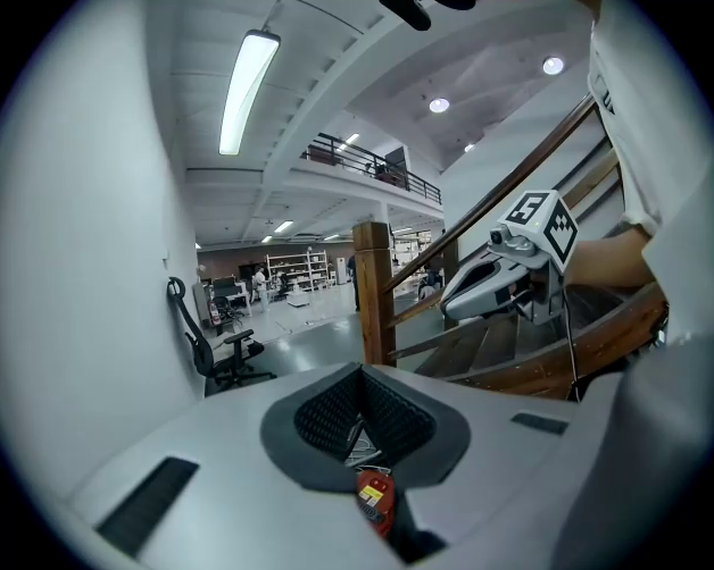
Compute the depth difference, point (290,166) minus point (459,275). Measure in m.

1.62

Compute the depth difference, point (332,225) minus point (373,187). Measure in m.

1.76

Compute the depth difference, point (388,157) minus point (501,330). Measure in m.

4.23

How long would a straight line from point (290,166) to point (388,157) be (m)?

4.99

